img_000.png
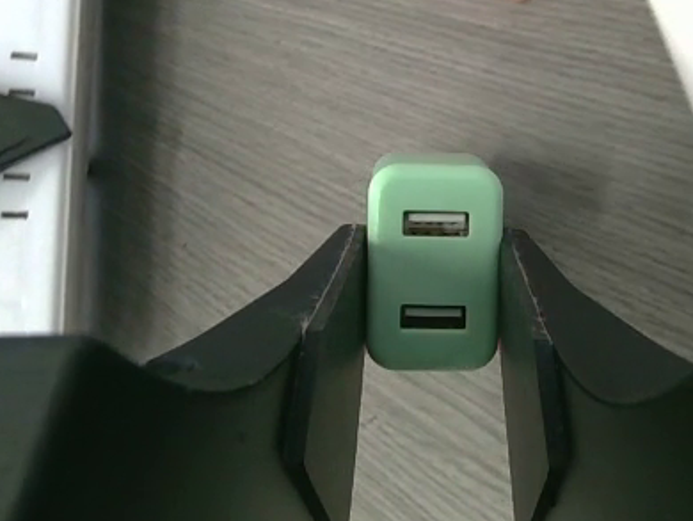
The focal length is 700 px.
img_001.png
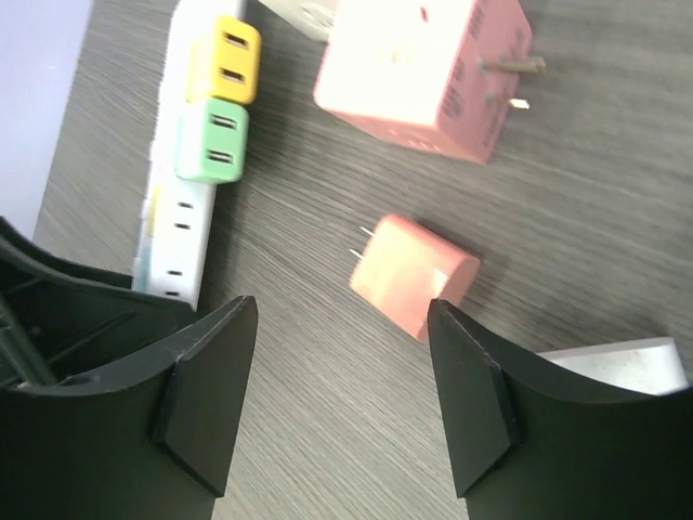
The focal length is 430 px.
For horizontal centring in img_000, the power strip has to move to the right.
